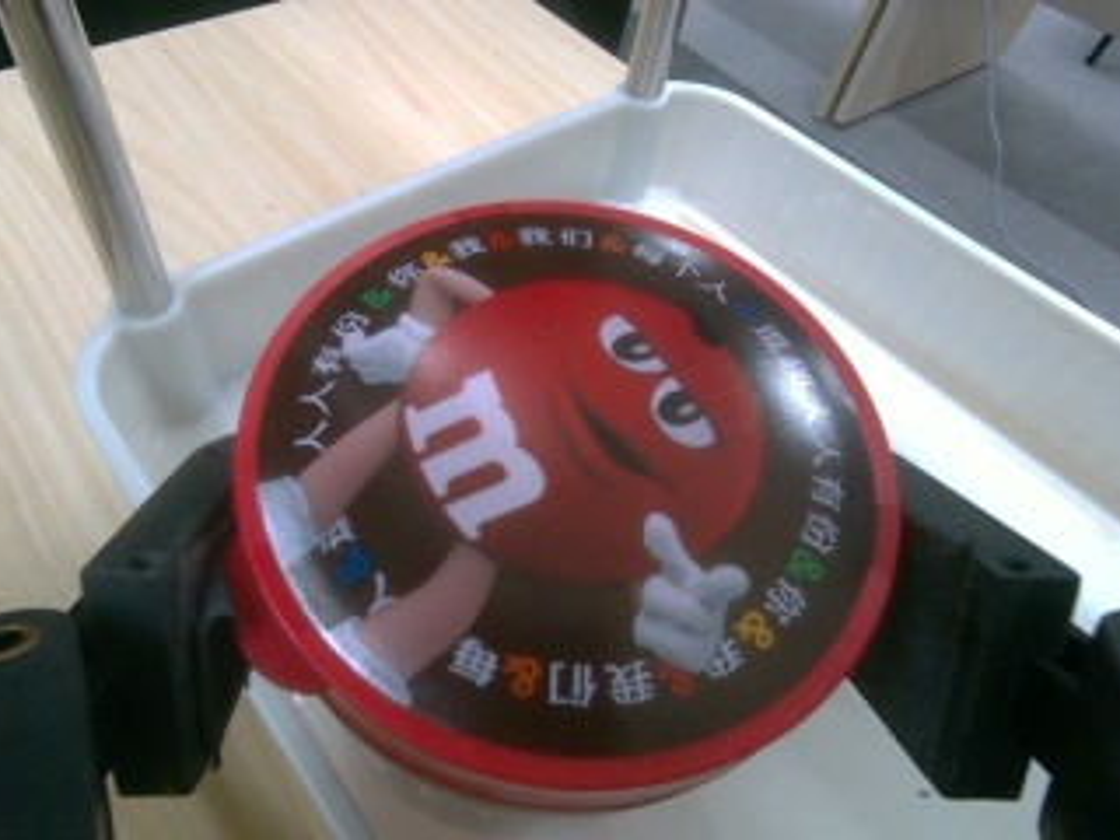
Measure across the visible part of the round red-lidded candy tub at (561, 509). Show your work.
True span ≈ 6.6 cm
Edges: (236, 505), (894, 505)
Span in the image = 894 - 236 = 658 px
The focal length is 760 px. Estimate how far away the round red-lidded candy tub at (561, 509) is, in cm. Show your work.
Distance = focal length × true span / span in the image = 760 × 6.6 / 658 = 7.6 cm
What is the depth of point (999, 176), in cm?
136.8
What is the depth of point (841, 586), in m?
0.073
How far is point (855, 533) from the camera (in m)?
0.076
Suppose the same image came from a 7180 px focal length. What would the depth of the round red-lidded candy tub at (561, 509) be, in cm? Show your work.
Distance = focal length × true span / span in the image = 7180 × 6.6 / 658 = 72.0 cm
